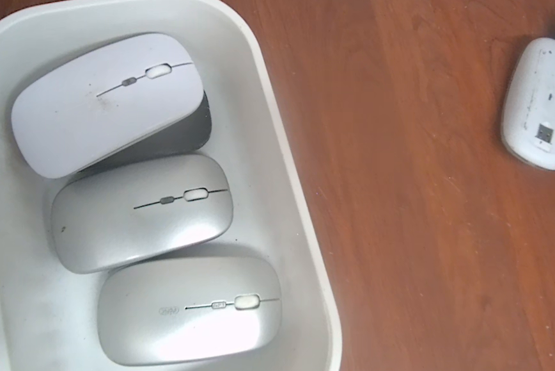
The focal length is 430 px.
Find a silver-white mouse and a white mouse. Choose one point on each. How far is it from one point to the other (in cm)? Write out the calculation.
Silver-white mouse: at (132, 212), depth ≈ 26.1 cm
White mouse: at (127, 90), depth ≈ 25.2 cm
Offset across the image ≈ 6.8 cm
Depth offset = 26.1 − 25.2 = 0.9 cm
Straight-line distance = √(offset across the image² + depth offset²) = √(6.8² + 0.9²) = 6.9 cm
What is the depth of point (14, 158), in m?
0.26
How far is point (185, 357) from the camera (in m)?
0.25
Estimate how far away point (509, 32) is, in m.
0.39
